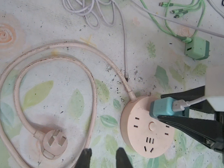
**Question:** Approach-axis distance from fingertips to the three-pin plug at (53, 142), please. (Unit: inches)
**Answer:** about 3.5 in

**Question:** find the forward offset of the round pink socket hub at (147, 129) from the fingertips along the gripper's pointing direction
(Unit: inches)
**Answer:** about 5.0 in

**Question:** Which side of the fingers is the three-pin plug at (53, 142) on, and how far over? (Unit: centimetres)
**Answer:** left 7.1 cm

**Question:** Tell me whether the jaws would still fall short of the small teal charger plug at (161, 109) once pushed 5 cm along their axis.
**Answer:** yes

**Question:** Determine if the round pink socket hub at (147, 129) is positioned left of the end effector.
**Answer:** no

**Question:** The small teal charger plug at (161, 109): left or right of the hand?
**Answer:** right

